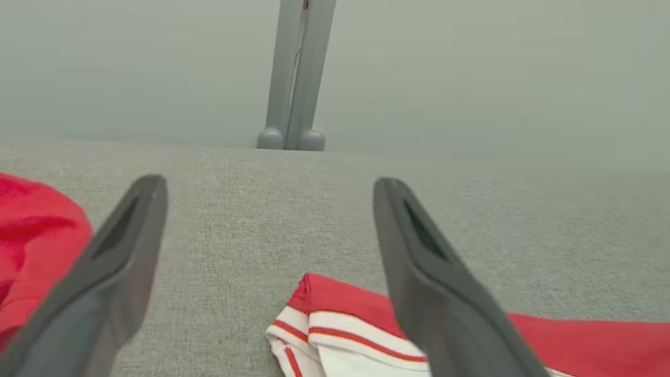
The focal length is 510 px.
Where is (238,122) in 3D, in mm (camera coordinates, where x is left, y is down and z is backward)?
(143, -99, -738)

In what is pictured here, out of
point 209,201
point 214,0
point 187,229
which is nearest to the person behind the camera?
point 187,229

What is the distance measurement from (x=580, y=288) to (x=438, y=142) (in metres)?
0.53

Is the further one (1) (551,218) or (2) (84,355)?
(1) (551,218)

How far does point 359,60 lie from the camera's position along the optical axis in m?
0.74

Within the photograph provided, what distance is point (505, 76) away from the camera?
0.81 metres

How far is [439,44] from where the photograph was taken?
756 millimetres

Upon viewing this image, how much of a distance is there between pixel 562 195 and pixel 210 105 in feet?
1.54

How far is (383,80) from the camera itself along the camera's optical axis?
2.512ft

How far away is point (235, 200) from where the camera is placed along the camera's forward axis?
1.136ft

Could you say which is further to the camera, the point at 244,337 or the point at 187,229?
the point at 187,229

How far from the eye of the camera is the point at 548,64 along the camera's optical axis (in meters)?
0.82

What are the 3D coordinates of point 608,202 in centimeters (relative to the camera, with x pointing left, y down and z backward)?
(-22.9, 1.1, -46.0)

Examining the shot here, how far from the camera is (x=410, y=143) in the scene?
83.4cm

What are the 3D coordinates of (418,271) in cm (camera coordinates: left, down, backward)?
(-1.3, 1.3, -8.4)

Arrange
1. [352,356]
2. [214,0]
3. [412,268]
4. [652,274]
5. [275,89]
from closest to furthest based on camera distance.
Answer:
1. [412,268]
2. [352,356]
3. [652,274]
4. [214,0]
5. [275,89]

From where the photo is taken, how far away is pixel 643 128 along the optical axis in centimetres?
94.7

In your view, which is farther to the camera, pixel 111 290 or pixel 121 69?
pixel 121 69

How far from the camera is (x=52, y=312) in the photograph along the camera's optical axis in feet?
0.22

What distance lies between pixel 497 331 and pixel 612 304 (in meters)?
0.30

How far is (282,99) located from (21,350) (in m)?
0.70

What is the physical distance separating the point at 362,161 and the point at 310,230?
12.5 cm

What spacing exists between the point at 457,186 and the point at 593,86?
0.56 metres
